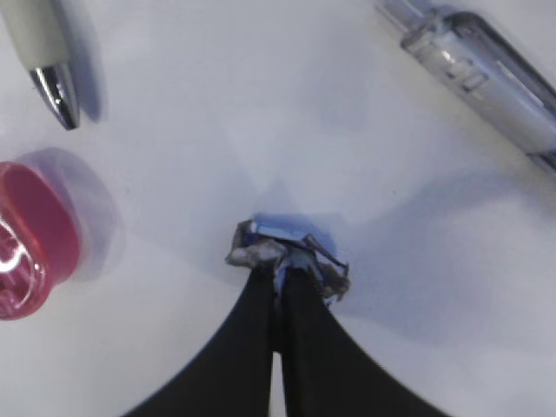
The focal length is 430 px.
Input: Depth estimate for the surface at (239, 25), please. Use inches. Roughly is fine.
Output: Maybe 4 in.
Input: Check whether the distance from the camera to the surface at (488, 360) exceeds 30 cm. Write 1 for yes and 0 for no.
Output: 0
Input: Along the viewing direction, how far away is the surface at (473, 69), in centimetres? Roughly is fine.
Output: About 10 cm.
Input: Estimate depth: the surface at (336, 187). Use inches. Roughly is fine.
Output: About 5 in from the camera.
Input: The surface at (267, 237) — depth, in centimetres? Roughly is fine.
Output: Somewhere near 12 cm.
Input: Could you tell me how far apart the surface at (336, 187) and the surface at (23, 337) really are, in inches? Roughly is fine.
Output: They're about 5 in apart.
